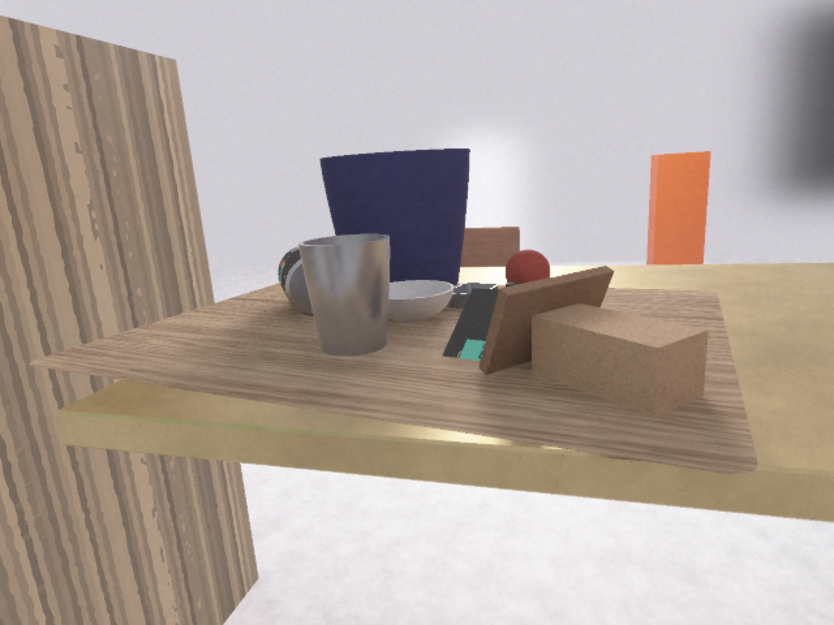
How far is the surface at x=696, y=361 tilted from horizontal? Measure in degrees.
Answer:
Around 90°
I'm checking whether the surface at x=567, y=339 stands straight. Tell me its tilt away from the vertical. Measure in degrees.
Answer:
Around 0°
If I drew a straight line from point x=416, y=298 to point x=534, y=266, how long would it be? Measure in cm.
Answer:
Around 17.6cm
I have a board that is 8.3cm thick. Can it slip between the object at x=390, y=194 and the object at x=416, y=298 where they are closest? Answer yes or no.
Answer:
No
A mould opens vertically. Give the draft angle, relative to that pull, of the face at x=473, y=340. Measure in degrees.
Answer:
Around 57°
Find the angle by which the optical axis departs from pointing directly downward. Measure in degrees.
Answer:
Around 76°
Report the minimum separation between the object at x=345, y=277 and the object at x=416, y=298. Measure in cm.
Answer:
Around 2.5cm
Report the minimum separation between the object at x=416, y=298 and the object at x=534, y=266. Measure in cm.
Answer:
Around 8.9cm
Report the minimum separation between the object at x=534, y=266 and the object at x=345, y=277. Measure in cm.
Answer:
Around 20.1cm
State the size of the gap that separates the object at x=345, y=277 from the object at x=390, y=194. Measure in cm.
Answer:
Around 15.3cm
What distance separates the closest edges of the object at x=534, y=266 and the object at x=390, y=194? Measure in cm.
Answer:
Around 8.3cm
